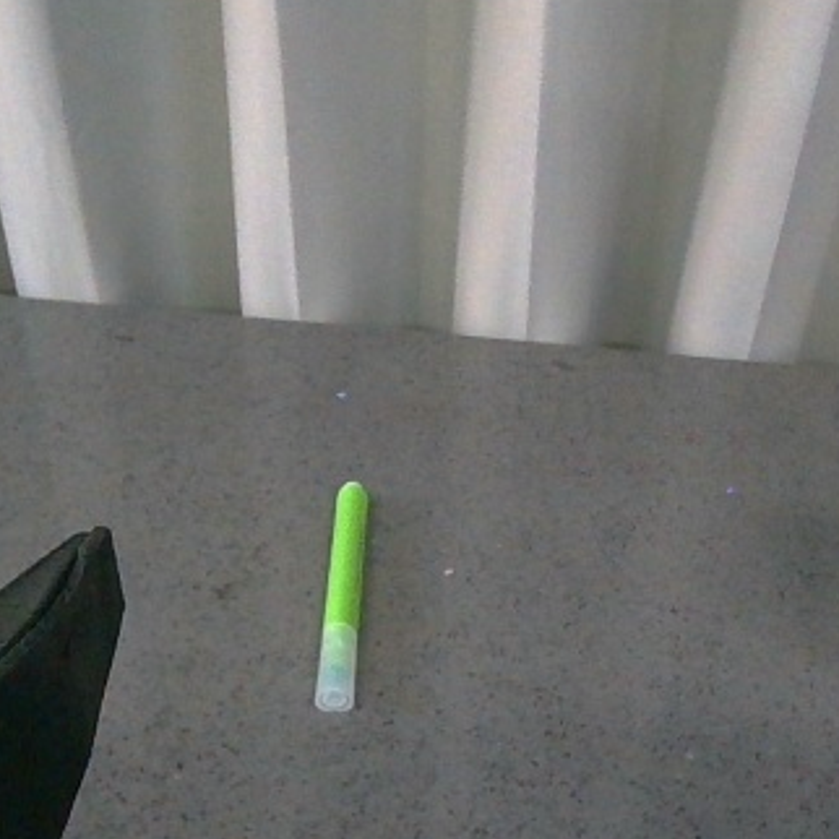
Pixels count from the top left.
the green marker at (345, 595) lateral offset relative to the gripper (cm)	left by 4.9
TCP to the green marker at (345, 595) along tool axis (cm)	27.5
Image vertical correction to aim the gripper at the green marker at (345, 595)	down
